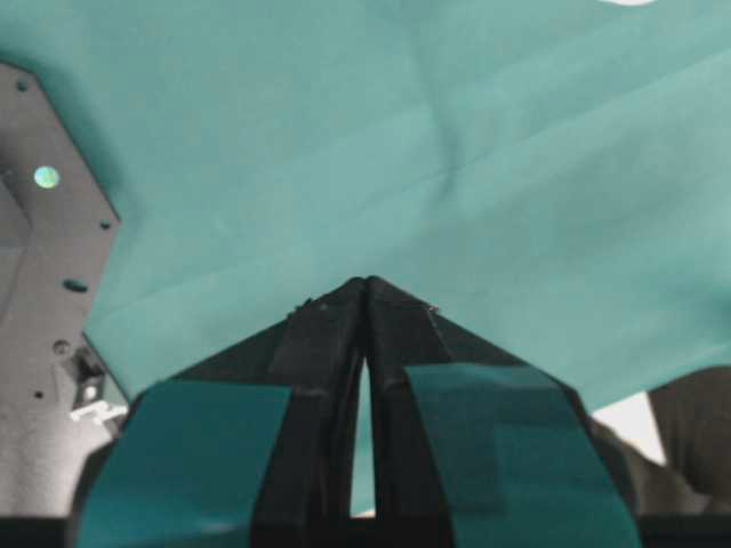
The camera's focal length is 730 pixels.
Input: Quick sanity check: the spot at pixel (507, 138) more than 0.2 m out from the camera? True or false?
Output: True
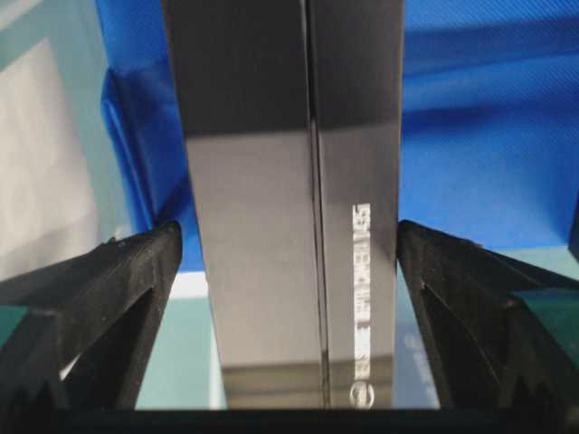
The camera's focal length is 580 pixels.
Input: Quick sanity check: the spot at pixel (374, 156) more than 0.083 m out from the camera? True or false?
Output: True
